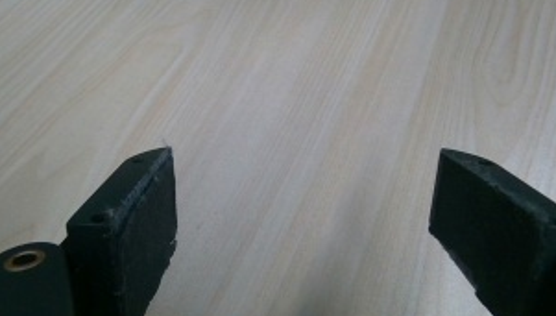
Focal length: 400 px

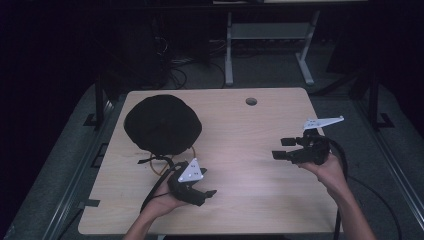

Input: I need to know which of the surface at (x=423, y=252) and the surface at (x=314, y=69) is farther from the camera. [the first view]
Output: surface at (x=314, y=69)
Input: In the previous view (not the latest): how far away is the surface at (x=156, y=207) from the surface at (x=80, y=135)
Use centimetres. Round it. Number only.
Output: 13
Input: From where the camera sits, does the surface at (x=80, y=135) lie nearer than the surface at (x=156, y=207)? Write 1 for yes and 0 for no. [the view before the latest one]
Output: 0
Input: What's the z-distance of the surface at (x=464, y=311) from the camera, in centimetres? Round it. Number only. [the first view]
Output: 14
